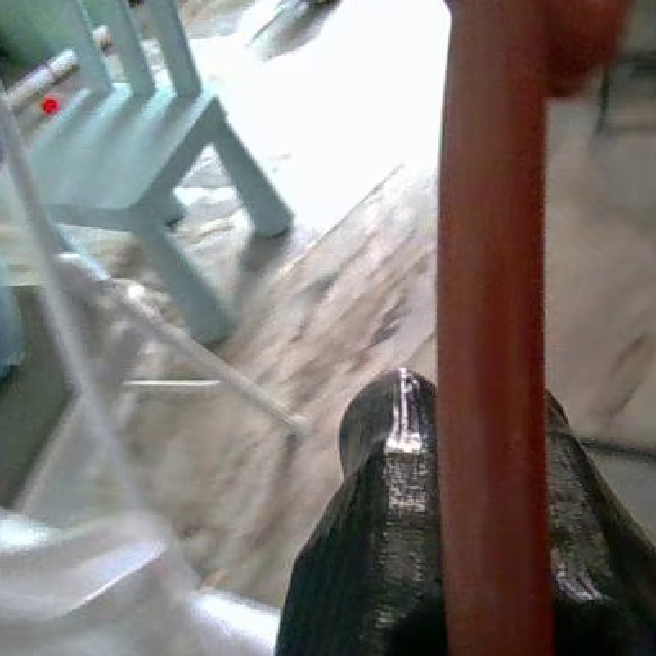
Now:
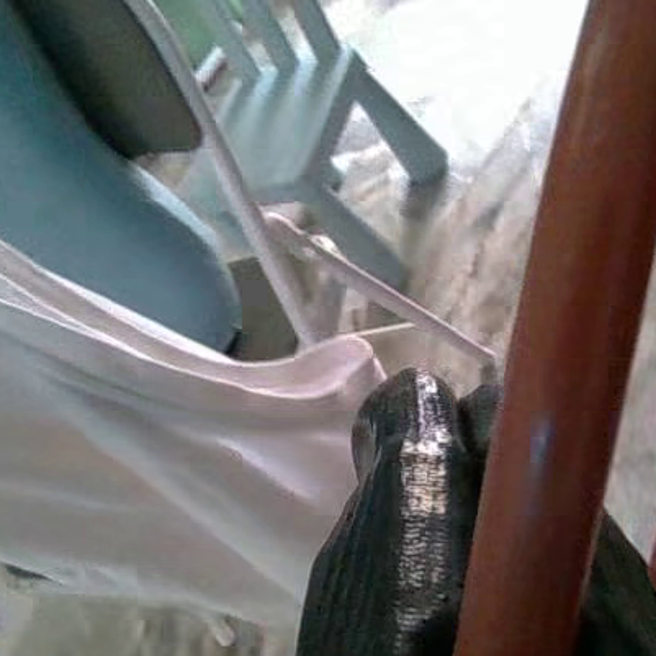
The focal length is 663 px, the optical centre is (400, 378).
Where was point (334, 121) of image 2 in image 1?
[182, 158]
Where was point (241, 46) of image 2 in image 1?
[97, 55]
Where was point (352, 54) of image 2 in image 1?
[212, 99]
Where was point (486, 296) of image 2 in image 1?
[305, 364]
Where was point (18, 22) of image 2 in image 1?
out of view
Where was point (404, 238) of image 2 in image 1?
[237, 287]
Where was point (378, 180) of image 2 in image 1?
[221, 224]
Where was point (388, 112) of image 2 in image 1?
[241, 161]
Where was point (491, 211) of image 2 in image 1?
[326, 281]
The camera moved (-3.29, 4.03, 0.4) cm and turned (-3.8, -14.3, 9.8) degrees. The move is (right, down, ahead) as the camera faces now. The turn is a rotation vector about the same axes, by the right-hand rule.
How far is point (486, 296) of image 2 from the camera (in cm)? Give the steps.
Match in image 1: (305, 364)
Lens distortion: small
Corrected for the turn = (305, 364) rotated by (3.8, 14.3, -9.8) degrees = (466, 322)
Shift in y = 322 - 296 = 26 px
Pixels from centre = 322 - 378 = -56 px
Depth = (focal length · move down - pixels from centre · move ahead) / shift = (663 · 4.03 - (-56) · 0.4) / 26 = (2671.89 - (-22.4)) / 26 = 2694.29 / 26 = 103.6 cm
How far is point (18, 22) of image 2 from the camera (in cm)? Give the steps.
Match in image 1: out of view, so can't triangulate
Depth by eye ≈ 47.1 cm
